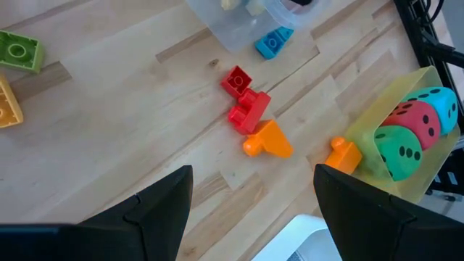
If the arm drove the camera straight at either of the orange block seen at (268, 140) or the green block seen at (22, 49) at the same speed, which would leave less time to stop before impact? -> the green block
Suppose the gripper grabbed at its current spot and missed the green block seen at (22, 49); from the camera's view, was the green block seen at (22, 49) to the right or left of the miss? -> left
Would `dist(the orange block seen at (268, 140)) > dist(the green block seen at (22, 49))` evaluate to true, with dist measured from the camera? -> yes
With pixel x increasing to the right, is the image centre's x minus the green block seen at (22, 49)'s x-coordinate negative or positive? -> positive
